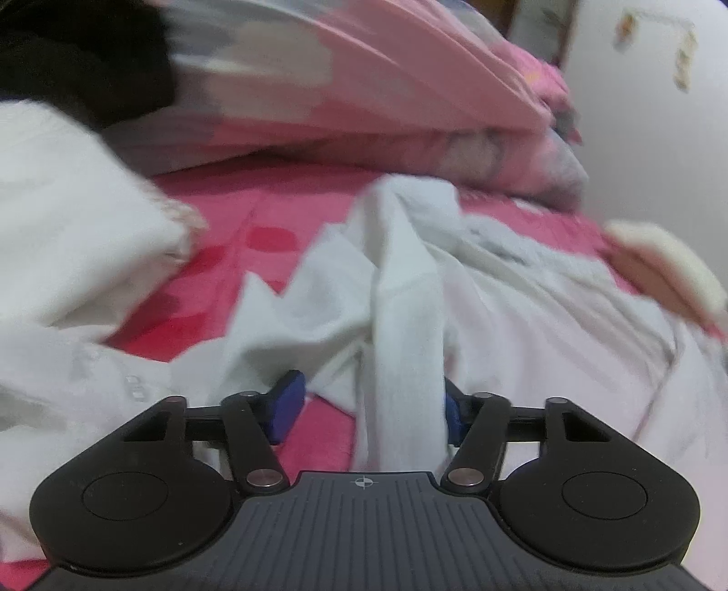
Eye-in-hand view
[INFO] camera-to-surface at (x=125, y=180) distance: 156 millimetres
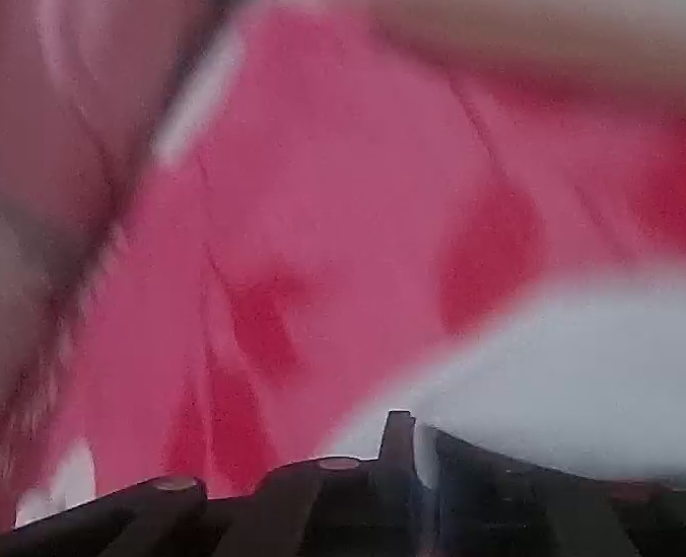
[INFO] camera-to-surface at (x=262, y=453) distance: 271 millimetres
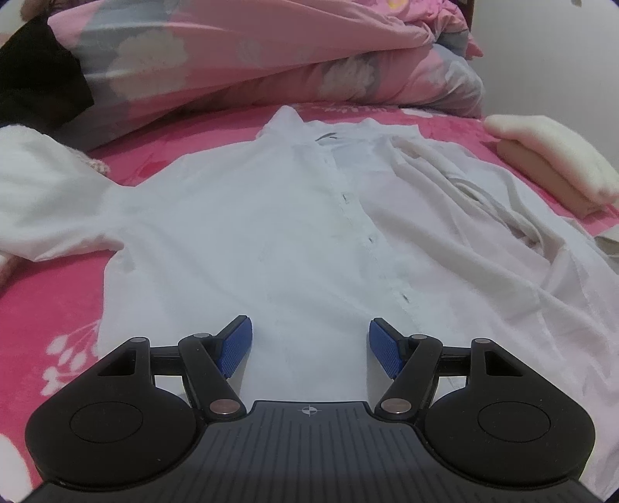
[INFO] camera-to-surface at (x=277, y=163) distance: 318 millimetres
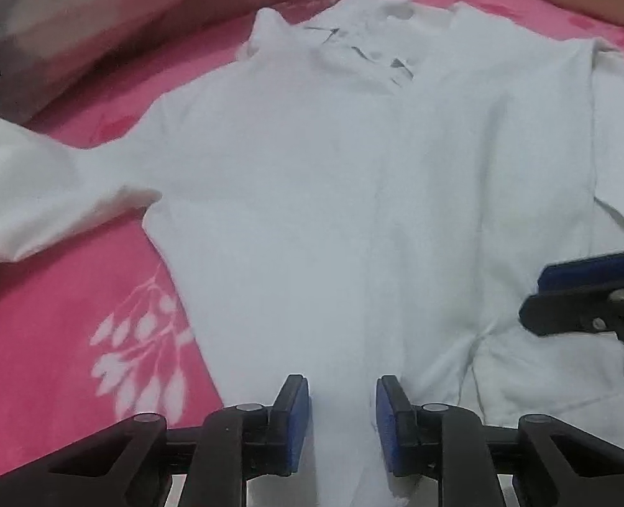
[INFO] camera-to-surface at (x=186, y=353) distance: 201 millimetres
